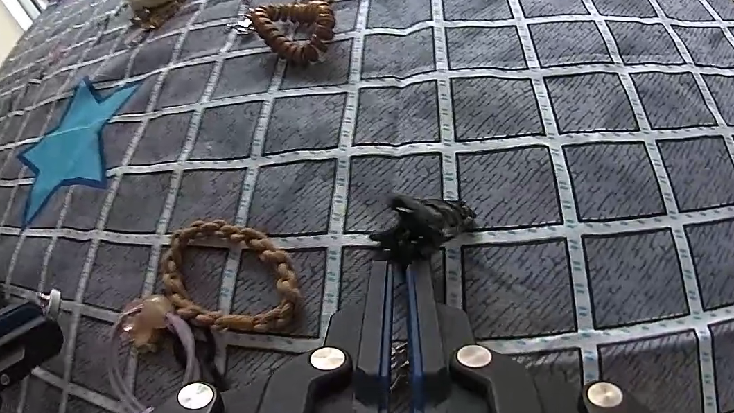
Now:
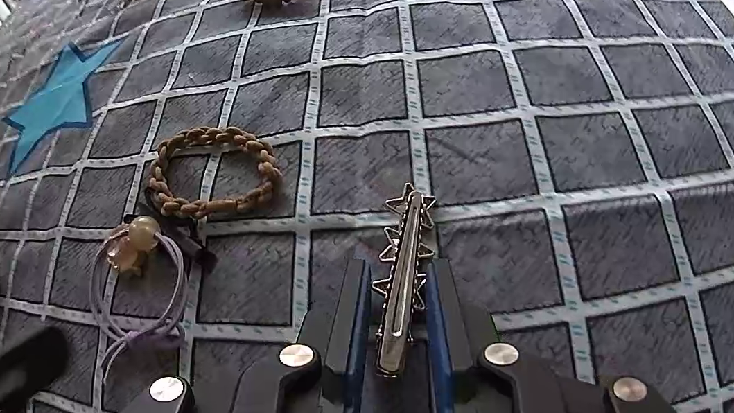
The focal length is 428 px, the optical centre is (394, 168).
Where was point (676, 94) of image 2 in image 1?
[731, 203]
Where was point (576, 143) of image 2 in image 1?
[621, 269]
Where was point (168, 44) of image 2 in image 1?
[185, 99]
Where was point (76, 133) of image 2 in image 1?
[90, 193]
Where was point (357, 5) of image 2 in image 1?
[392, 72]
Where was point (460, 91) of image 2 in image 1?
[502, 199]
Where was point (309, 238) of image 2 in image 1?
hidden
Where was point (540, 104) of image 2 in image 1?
[589, 219]
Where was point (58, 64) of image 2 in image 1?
[73, 101]
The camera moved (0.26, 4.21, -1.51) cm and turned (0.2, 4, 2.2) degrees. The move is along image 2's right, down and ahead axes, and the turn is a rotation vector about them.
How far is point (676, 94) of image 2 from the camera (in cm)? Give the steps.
Match in image 1: (731, 203)
Lens distortion: too large to triangulate
Depth ≈ 15.6 cm
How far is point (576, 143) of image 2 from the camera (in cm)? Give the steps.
Match in image 1: (621, 269)
Lens distortion: too large to triangulate
Depth ≈ 15.0 cm
